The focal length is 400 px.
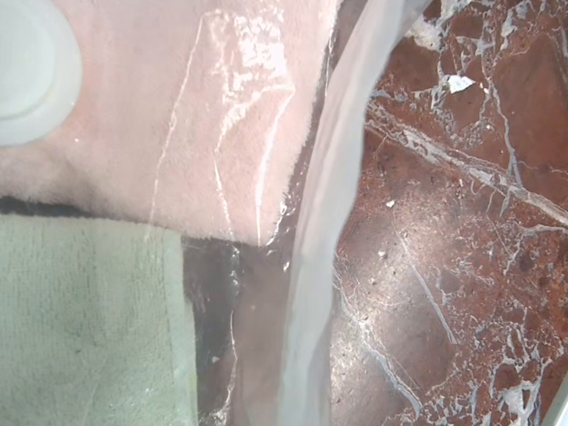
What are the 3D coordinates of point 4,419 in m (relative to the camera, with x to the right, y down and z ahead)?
(-0.097, 0.067, 0.132)

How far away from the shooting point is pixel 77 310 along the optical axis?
139mm

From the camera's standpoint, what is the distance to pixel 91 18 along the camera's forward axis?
0.136 meters

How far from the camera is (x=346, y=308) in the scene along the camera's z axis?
0.206m

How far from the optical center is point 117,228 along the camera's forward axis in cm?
14.4

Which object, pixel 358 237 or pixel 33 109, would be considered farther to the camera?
pixel 358 237

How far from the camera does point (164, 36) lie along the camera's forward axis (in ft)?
0.461

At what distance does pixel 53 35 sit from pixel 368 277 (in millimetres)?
165

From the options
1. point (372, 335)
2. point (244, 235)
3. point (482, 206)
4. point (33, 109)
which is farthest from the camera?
point (482, 206)

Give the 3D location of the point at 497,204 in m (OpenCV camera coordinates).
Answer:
(0.124, -0.004, 0.234)

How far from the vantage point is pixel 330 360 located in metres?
0.201

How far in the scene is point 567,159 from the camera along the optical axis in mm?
248

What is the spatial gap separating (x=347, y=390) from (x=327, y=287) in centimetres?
5.1

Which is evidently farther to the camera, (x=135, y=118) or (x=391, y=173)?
(x=391, y=173)

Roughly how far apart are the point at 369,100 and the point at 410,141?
1.22 inches

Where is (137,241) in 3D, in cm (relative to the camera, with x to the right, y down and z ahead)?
(-5.4, 1.0, 14.6)

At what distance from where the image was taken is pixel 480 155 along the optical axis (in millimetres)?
234

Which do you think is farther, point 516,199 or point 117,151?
point 516,199

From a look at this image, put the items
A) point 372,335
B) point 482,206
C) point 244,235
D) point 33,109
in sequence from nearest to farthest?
point 33,109
point 244,235
point 372,335
point 482,206

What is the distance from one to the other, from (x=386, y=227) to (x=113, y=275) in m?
0.139

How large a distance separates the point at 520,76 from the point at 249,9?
0.183m

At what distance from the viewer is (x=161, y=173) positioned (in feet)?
0.470

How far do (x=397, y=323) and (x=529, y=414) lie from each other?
0.099 m
